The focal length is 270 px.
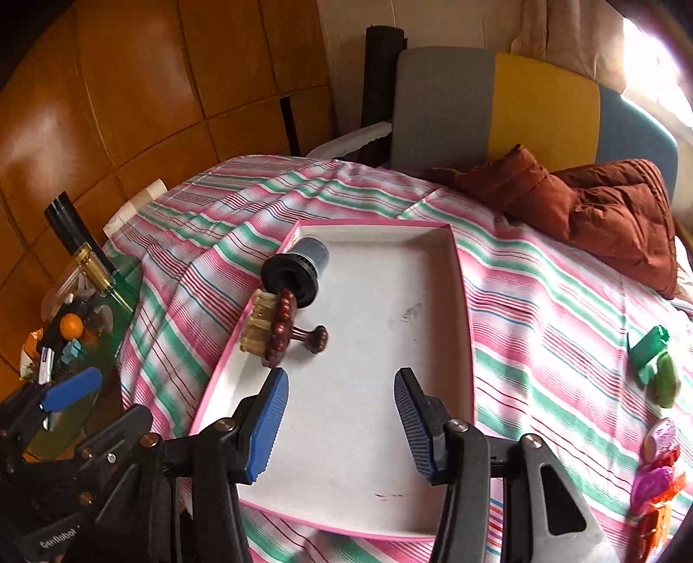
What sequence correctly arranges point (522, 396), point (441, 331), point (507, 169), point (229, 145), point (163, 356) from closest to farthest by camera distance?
1. point (522, 396)
2. point (441, 331)
3. point (163, 356)
4. point (507, 169)
5. point (229, 145)

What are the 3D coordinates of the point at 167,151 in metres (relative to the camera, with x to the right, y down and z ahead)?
(-0.607, -0.528, 0.674)

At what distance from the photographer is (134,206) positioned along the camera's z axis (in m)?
0.609

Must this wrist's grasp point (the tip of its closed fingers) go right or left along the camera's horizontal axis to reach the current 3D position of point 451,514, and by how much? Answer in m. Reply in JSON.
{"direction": "right", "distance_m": 0.025}

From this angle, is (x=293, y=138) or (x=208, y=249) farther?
(x=293, y=138)

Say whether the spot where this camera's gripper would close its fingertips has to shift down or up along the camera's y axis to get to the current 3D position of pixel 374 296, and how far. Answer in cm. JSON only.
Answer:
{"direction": "up", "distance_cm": 4.2}

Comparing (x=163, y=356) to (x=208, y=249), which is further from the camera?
(x=208, y=249)

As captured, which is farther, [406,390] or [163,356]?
[163,356]

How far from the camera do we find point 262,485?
15.3 cm

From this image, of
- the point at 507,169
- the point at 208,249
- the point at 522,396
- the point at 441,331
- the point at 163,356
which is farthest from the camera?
the point at 208,249

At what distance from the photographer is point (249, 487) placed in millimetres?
152

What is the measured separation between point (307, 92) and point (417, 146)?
661 millimetres

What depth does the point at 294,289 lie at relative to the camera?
0.247m

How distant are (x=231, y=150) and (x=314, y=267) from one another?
962 millimetres

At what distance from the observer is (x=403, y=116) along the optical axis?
0.806 metres

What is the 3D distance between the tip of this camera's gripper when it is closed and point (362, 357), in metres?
0.089

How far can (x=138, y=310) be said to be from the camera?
0.295 m

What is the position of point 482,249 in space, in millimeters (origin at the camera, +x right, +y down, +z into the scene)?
(179, -67, 298)

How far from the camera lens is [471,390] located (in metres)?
0.157

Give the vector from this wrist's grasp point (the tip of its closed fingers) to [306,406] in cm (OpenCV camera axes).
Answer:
(-2.8, 4.4, 6.5)

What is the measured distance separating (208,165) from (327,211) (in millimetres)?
770

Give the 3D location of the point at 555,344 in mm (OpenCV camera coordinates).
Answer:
(211, 41, 196)

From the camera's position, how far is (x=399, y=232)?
30.0 cm

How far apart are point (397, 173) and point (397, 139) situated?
1.912 ft

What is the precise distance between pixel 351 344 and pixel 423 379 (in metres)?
0.068

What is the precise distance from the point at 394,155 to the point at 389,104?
238 millimetres

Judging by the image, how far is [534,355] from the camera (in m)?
0.186
